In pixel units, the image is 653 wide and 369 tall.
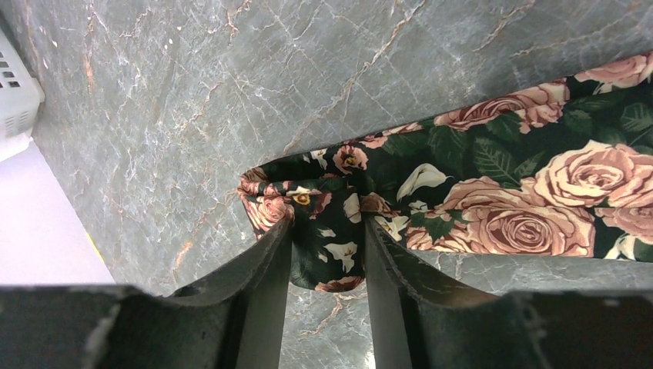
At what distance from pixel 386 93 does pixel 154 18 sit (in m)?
0.160

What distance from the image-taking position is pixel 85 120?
0.322 metres

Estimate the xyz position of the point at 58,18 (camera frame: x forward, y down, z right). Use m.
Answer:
(0.275, -0.139, -0.228)

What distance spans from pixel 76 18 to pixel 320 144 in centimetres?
24.2

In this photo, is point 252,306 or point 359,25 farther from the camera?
point 359,25

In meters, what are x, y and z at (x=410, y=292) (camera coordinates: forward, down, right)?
(0.071, 0.023, 0.017)

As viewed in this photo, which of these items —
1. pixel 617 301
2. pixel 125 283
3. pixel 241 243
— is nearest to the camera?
pixel 617 301

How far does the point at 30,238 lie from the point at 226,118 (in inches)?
19.39

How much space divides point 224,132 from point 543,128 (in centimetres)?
16.5

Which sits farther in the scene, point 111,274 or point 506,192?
point 111,274

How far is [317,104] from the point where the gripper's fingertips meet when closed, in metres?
0.056

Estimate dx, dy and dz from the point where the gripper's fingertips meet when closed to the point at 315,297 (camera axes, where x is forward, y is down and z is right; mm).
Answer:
(60, 52, -8)

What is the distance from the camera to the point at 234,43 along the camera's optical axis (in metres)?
0.170

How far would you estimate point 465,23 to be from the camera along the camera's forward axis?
0.353 ft

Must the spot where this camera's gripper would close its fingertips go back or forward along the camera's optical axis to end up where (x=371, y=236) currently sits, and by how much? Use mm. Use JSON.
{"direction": "back", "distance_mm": 29}

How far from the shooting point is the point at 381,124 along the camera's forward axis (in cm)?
13.8

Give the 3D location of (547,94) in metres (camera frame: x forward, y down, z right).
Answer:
(0.095, -0.026, 0.062)

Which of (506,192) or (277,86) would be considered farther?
(277,86)

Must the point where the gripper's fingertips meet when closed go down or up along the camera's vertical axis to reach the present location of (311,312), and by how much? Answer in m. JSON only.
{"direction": "down", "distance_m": 0.065}

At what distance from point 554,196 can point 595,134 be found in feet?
0.070

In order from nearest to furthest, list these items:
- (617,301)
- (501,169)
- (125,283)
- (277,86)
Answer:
(617,301)
(501,169)
(277,86)
(125,283)

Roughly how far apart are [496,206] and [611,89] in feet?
0.149

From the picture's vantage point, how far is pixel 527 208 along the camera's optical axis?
4.24 inches

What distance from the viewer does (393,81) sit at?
5.07 inches

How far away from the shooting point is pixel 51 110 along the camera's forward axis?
1.207ft

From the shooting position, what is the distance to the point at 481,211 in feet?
0.388

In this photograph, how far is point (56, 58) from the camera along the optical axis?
306mm
